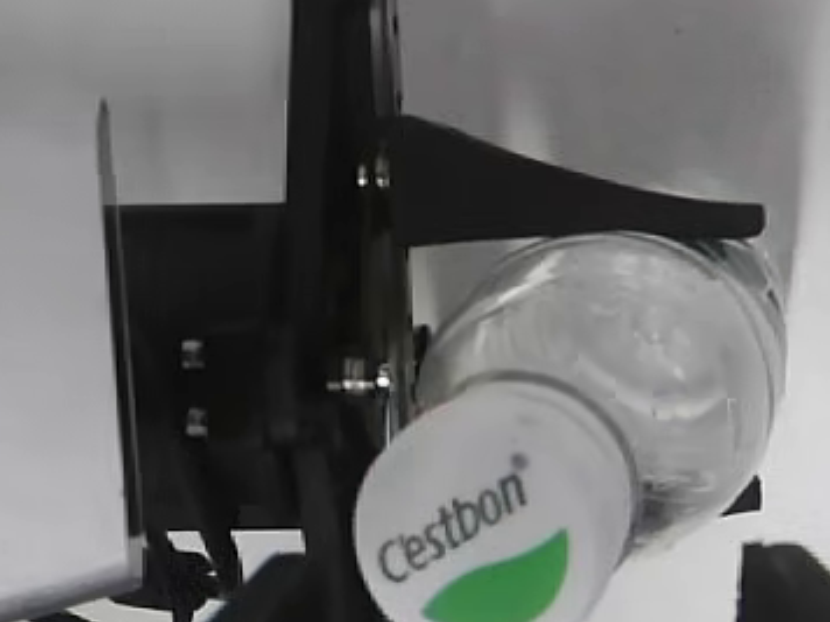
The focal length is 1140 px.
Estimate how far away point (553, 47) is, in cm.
28.8
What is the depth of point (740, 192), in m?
0.288
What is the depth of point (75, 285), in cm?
15.1
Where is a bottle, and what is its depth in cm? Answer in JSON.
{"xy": [507, 539], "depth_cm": 13.6}
